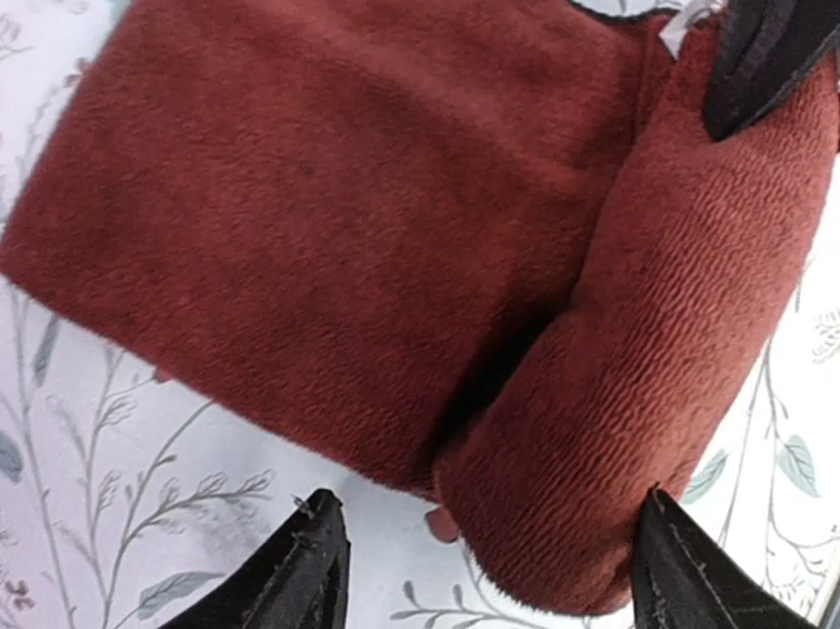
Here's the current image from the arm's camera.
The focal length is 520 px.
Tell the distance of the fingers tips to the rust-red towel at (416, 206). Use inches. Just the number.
2.9
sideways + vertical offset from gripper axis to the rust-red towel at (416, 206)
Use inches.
0.7 to the left, 1.7 up
